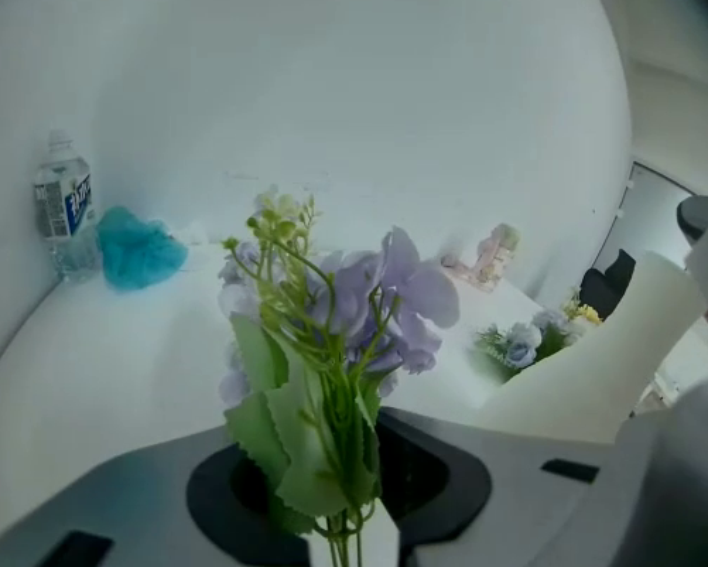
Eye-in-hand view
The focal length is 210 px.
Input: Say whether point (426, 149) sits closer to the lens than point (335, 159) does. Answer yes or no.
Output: No
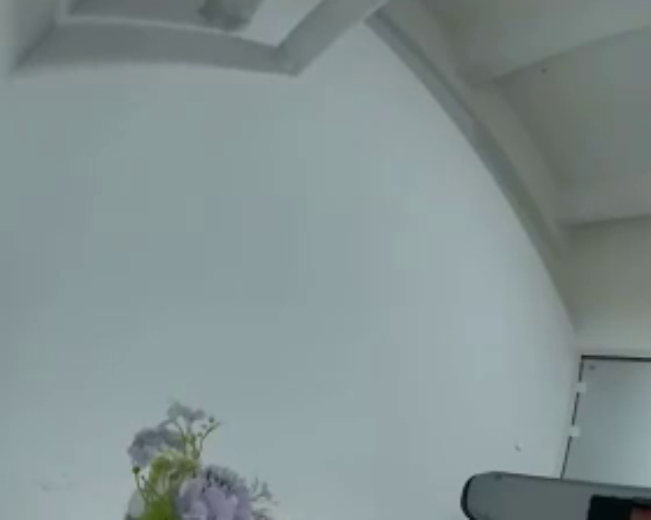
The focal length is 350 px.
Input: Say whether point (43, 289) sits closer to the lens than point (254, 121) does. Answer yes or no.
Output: Yes
